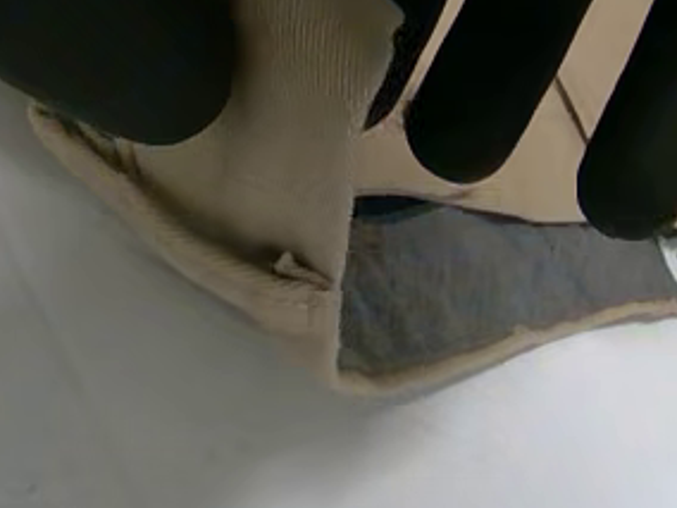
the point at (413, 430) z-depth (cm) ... 20.4
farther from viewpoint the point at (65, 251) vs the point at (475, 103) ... point at (65, 251)
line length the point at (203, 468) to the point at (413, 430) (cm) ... 5.4
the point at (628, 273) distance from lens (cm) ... 29.0
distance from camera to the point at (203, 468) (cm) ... 16.7
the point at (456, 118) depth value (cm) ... 13.7
